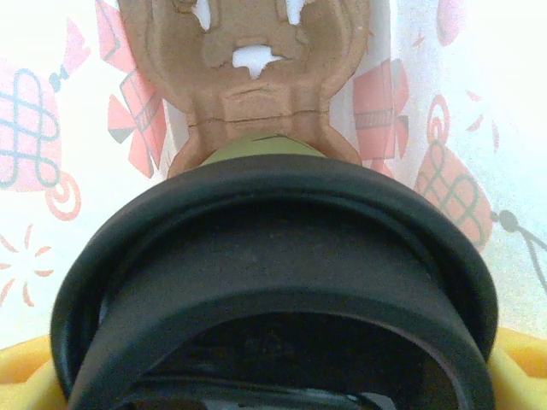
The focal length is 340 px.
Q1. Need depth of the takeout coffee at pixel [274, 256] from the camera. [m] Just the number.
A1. 0.05

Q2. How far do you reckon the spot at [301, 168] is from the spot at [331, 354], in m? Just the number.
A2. 0.04

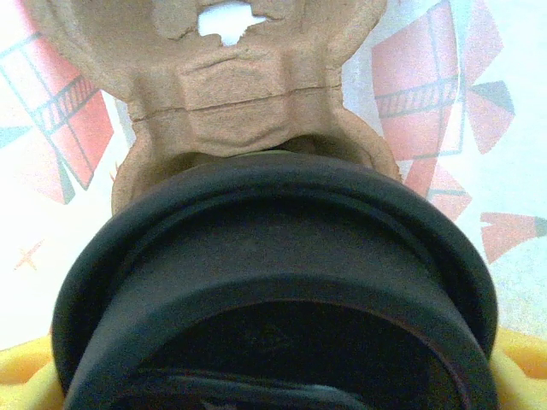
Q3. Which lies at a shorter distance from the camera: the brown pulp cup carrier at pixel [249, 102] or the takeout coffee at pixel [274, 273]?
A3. takeout coffee

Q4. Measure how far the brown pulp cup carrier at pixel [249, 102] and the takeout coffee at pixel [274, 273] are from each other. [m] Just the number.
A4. 0.08

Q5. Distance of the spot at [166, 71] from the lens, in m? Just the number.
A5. 0.11

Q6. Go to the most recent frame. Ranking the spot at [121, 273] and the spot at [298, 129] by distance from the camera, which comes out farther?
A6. spot at [298, 129]

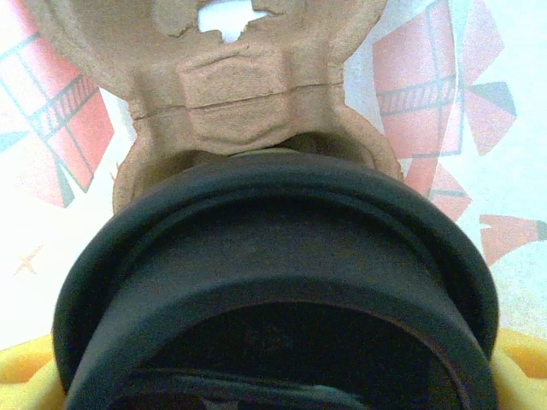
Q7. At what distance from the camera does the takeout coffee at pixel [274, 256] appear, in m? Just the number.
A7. 0.05

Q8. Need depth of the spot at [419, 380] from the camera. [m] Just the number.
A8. 0.06

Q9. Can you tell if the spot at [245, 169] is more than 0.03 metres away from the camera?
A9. Yep

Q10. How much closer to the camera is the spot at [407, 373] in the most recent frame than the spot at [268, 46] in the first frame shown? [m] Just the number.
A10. 0.12

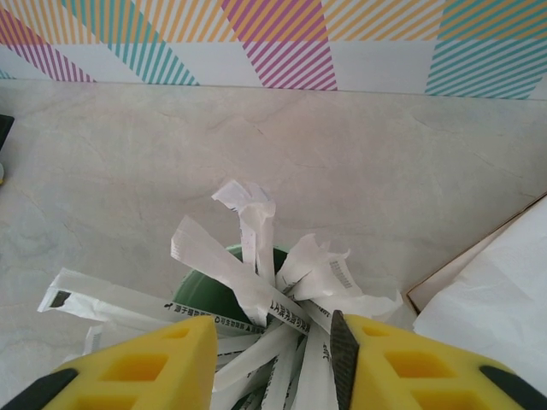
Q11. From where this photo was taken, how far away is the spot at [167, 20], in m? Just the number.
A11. 0.32

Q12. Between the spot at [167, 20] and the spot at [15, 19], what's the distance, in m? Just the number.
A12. 0.20

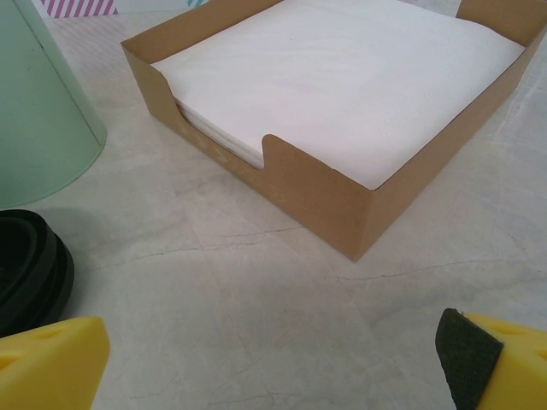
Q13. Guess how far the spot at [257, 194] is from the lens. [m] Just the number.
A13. 0.21

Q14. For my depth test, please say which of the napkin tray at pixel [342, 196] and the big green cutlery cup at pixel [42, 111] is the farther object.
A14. big green cutlery cup

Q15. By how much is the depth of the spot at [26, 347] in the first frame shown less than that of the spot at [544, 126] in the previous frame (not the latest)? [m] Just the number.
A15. 0.23

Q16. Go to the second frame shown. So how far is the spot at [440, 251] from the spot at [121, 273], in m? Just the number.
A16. 0.06

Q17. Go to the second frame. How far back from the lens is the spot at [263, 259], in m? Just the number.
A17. 0.05

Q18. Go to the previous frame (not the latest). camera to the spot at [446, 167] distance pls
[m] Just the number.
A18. 0.31

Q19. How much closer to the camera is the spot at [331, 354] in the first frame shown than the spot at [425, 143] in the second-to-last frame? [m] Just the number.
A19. 0.26

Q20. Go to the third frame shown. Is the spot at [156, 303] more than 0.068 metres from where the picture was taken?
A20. Nope

